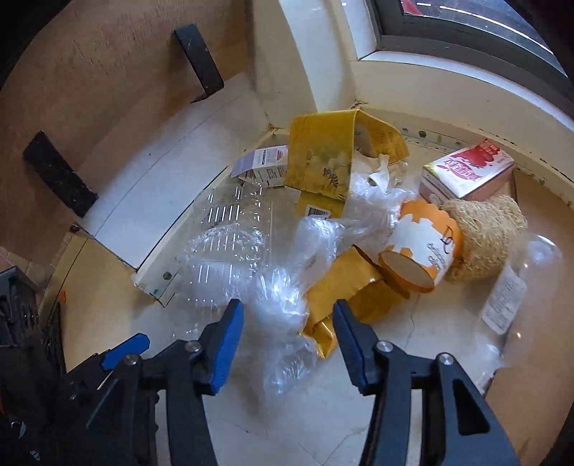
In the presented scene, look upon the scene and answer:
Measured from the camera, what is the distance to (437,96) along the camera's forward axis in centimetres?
19.1

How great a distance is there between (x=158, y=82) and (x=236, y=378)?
263mm

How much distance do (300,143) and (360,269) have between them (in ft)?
0.47

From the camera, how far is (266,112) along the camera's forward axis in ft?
0.90

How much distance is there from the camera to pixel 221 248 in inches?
7.43

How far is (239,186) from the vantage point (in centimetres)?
27.7

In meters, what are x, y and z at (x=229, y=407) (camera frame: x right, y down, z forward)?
(-0.051, 0.141, 0.150)

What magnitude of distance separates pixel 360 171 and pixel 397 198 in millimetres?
44

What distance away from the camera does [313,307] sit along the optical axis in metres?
0.14

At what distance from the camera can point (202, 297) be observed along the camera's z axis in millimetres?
184

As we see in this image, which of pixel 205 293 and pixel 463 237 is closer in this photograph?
pixel 463 237

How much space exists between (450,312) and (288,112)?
298mm

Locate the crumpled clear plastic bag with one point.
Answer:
[283, 305]

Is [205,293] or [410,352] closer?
[410,352]

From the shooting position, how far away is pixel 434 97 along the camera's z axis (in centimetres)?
19.6

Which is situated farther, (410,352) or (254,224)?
(254,224)

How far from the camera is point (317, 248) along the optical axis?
0.487 feet

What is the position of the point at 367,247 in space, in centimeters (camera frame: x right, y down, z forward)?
(6.2, 0.1, 16.3)
